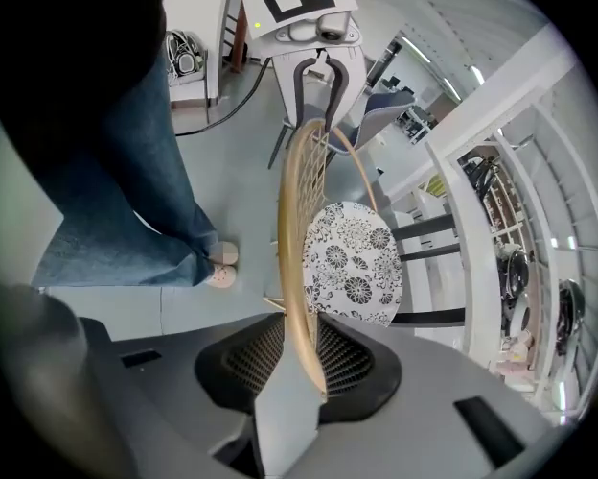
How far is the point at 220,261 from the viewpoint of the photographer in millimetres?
770

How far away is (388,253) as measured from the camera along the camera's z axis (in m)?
0.470

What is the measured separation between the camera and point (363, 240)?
0.462 meters

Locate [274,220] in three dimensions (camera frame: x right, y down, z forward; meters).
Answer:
(-0.159, -0.125, 0.928)

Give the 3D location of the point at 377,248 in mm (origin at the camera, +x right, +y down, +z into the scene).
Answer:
(274, 30, 469)

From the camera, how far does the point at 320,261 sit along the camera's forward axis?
0.403 metres

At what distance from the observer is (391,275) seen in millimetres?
447

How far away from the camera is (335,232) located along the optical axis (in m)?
0.434

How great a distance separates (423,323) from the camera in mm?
326

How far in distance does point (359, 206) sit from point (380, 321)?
14.27 inches

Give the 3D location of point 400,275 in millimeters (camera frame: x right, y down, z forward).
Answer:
(363, 128, 449)

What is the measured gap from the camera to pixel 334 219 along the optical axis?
1.405 feet

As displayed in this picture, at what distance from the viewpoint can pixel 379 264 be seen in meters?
0.457
